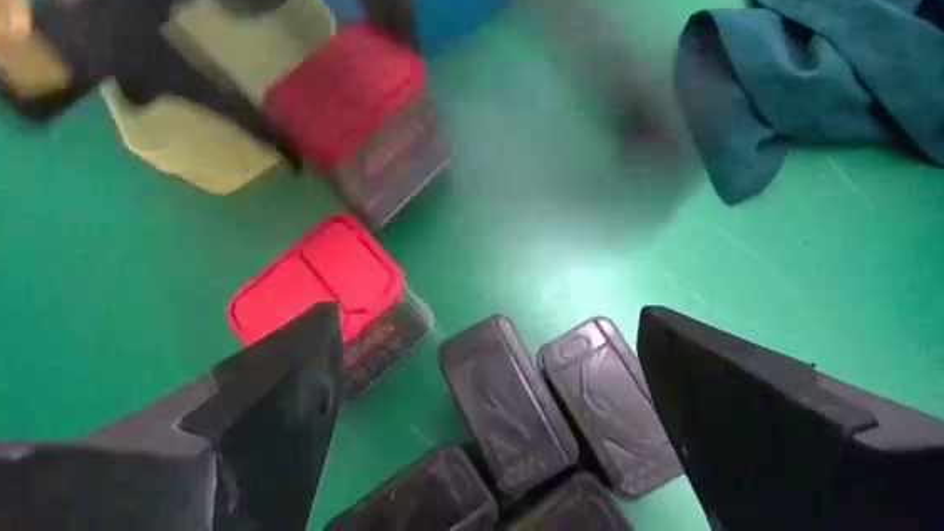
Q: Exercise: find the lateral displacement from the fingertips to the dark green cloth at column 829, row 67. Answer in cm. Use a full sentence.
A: The side-to-side move that centers the gripper on the dark green cloth at column 829, row 67 is 18.3 centimetres right.
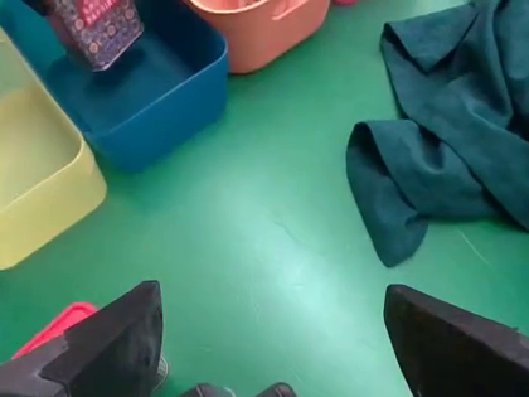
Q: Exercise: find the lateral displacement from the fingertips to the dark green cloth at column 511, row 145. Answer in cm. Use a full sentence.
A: The side-to-side move that centers the gripper on the dark green cloth at column 511, row 145 is 17.4 centimetres right.
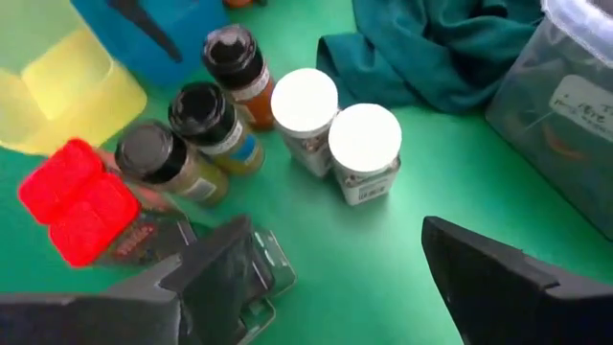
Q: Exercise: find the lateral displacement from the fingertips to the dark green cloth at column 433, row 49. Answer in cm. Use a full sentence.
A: The side-to-side move that centers the gripper on the dark green cloth at column 433, row 49 is 10.2 centimetres right.
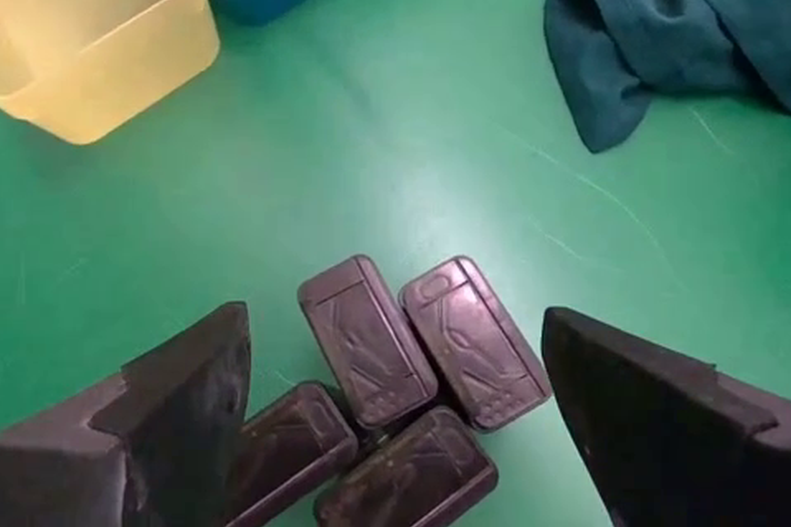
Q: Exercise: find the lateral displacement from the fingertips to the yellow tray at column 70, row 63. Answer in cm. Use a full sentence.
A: The side-to-side move that centers the gripper on the yellow tray at column 70, row 63 is 14.8 centimetres left.
